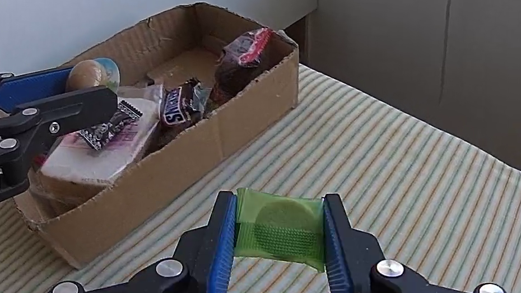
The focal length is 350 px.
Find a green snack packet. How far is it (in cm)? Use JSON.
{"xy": [279, 228], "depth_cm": 10.5}
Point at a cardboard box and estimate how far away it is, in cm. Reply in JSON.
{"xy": [174, 46], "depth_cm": 38.1}
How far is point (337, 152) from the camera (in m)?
0.283
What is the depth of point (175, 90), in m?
0.296
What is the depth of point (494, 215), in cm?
22.6
